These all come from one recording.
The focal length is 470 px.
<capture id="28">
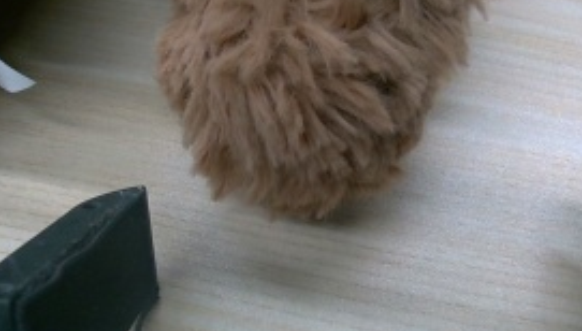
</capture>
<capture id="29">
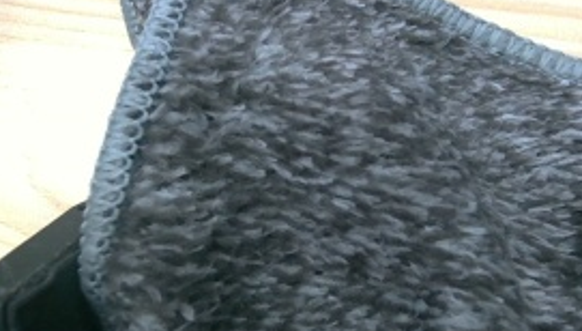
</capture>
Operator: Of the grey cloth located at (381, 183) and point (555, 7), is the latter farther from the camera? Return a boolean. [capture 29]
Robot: True
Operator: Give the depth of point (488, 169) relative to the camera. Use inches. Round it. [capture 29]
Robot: 3 inches.
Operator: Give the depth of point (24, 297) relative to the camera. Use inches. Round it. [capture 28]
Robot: 2 inches.
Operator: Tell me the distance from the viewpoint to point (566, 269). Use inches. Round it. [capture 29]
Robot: 3 inches.
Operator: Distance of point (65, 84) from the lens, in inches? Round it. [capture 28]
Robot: 5 inches.
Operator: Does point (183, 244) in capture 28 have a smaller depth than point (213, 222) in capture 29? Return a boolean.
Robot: False
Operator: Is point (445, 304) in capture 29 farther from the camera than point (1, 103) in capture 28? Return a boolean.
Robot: False
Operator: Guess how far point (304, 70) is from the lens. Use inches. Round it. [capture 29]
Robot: 3 inches.
